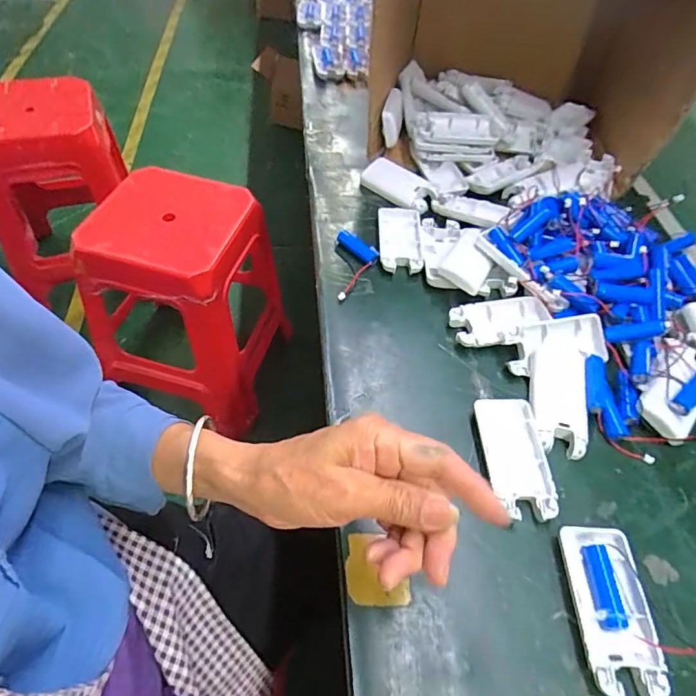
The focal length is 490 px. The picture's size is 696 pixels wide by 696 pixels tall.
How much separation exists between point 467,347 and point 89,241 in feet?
2.46

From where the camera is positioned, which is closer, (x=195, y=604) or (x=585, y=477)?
(x=585, y=477)

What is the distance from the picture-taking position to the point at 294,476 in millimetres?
259

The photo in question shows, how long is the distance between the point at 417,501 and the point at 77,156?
1123 millimetres

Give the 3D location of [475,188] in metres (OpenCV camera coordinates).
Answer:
(0.146, -0.184, 0.558)

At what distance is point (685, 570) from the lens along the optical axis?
1.117 ft

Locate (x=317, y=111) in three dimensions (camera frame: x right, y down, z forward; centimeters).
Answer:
(-4.5, -34.4, 69.8)

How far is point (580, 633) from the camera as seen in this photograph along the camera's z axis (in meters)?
0.31

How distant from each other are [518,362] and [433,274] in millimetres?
119

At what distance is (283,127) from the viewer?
1.99 metres

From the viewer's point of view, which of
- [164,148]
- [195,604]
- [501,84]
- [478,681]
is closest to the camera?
[478,681]

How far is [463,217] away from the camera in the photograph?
51.6cm

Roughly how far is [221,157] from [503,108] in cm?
169.3

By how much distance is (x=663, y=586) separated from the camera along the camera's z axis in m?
0.33

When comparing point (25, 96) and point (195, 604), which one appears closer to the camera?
point (195, 604)

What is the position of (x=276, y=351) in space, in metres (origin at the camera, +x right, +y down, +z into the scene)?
(-0.205, 0.009, 1.389)

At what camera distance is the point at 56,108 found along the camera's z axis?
107.8cm

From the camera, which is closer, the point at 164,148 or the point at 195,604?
the point at 195,604

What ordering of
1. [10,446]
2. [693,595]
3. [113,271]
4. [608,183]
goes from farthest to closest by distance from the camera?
[113,271], [608,183], [693,595], [10,446]

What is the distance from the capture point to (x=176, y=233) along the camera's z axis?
0.92 metres

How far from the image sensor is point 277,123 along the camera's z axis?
2.01 meters

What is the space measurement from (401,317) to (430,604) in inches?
9.47

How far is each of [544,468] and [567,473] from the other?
0.079 feet
